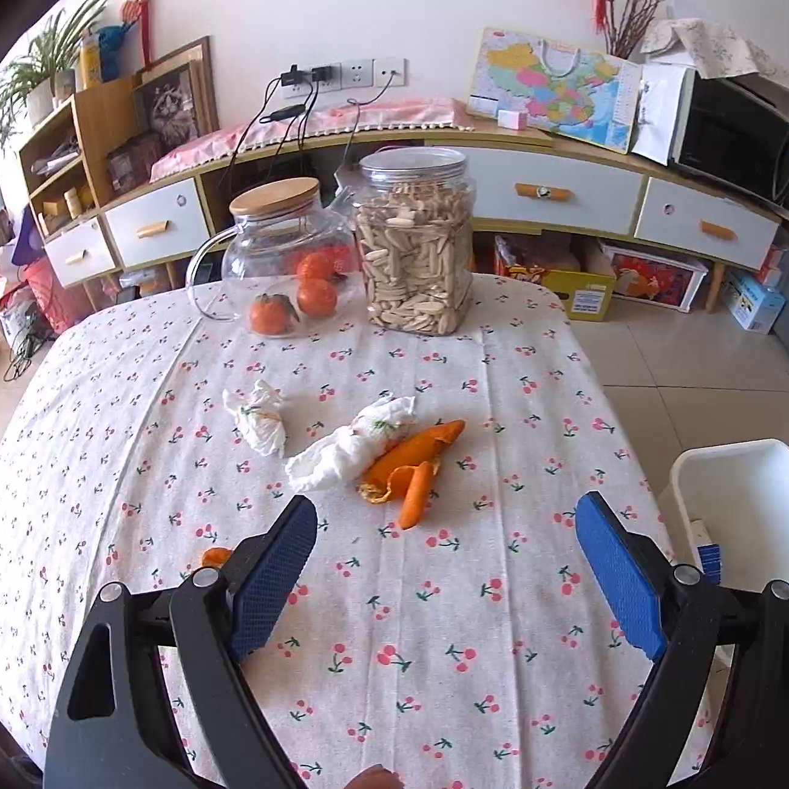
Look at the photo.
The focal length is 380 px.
### Which is further into the scene, the white bin or the white tissue near <340, 456>?
white bin

### Before I go further, how long is the white tissue near <340, 456>, in centimeters?
9.4

### What is the direct line distance between the white bin near <752, 497> and the white tissue near <340, 456>, in centimeters?
49.6

